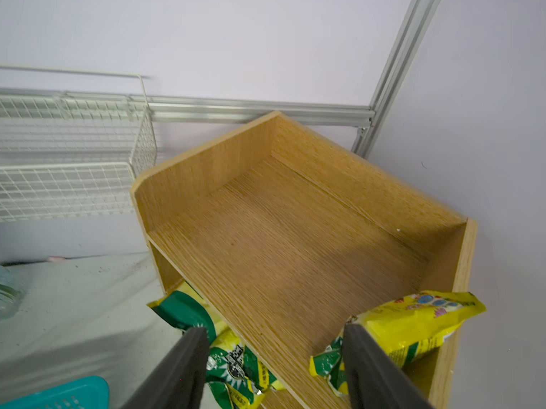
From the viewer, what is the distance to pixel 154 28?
1.111 ft

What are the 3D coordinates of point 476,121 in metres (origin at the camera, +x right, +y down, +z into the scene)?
(0.292, -0.111, 0.343)

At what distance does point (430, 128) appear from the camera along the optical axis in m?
0.411

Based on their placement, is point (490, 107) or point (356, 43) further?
point (356, 43)

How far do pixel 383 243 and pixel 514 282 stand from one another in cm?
16.4

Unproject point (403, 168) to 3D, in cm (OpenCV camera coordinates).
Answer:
(25.6, -6.6, 47.3)

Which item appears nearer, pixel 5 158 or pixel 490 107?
pixel 490 107

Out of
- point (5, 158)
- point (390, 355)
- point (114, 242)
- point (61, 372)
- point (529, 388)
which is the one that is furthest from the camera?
point (114, 242)

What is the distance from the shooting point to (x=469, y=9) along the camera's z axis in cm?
33.7

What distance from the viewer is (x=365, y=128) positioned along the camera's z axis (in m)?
0.530

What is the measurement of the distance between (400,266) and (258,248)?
0.200m

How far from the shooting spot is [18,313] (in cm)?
50.9

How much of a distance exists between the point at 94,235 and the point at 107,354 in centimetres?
24.1

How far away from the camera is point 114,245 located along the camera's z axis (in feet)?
1.978

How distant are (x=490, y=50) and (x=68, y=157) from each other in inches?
26.42

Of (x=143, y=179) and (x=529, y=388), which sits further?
(x=529, y=388)

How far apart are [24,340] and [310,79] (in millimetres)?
736

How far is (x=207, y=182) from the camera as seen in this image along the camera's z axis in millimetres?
349

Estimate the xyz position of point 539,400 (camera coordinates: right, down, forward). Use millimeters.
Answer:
(330, 226, 300)

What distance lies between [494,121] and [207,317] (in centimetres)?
48.5

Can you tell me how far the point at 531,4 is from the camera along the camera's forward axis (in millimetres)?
278

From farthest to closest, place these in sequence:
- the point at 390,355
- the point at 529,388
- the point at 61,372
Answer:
the point at 61,372 → the point at 529,388 → the point at 390,355

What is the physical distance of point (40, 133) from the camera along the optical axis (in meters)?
0.390
